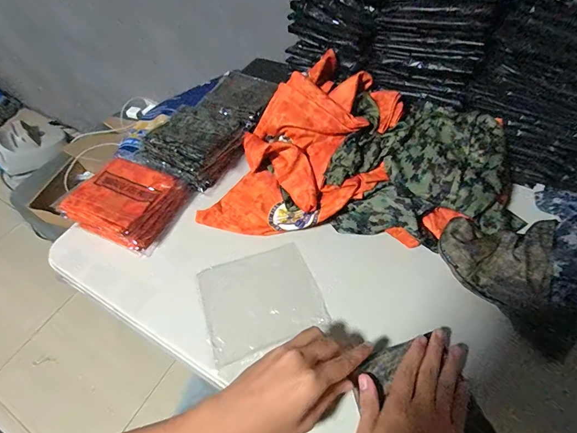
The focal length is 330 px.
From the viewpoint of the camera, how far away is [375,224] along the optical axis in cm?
47.1

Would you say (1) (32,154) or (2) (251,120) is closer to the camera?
(2) (251,120)

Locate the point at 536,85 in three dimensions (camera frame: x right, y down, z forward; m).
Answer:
(0.308, -0.163, 0.410)

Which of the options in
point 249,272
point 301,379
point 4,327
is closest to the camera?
point 301,379

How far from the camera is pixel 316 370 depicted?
311mm

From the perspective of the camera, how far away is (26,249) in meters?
1.60

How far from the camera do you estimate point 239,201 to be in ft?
1.72

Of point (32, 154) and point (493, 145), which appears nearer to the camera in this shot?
point (493, 145)

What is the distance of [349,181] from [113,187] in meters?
0.35

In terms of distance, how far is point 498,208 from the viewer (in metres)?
0.43

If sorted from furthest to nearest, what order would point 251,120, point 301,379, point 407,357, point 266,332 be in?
point 251,120 > point 266,332 > point 407,357 > point 301,379

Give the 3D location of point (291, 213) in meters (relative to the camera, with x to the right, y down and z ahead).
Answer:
(0.005, -0.004, 0.510)

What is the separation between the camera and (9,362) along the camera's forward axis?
114.5cm

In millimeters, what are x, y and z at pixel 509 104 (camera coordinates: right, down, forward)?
(293, -148, 438)

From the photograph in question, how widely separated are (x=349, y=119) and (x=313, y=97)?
0.07 m

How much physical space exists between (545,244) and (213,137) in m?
0.49

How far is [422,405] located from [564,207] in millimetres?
356

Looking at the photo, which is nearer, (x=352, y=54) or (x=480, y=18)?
(x=480, y=18)

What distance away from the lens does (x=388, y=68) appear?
482 mm

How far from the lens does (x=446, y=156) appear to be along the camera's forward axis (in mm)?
429

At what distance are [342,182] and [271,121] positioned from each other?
148 mm

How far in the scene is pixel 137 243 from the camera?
1.562 ft

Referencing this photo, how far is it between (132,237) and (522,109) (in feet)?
1.81
